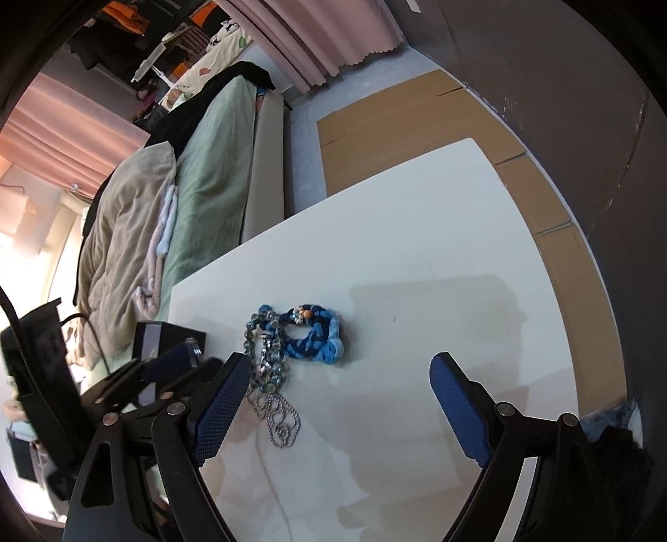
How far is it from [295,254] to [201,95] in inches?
43.26

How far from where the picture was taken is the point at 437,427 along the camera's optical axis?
12.8cm

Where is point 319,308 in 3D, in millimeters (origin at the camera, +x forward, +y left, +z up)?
(169, 12, -14)

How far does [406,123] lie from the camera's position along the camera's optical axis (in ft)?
2.585

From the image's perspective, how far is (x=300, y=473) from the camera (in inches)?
6.35

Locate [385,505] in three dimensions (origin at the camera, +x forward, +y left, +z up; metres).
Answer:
(0.123, -0.032, -0.145)

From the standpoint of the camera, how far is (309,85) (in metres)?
1.133

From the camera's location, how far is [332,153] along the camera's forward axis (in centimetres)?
92.9

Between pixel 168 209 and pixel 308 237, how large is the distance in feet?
1.510

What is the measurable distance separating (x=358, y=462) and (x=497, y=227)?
0.181 meters

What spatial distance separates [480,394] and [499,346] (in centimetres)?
6.0

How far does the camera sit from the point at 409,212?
0.179 metres

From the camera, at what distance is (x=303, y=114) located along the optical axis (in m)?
1.172

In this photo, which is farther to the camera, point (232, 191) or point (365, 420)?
point (232, 191)

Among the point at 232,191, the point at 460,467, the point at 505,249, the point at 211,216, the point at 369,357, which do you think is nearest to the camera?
the point at 460,467

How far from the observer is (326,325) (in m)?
0.166

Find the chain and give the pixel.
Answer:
[279,421]

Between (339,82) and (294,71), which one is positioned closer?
(294,71)

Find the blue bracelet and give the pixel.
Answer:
(321,334)
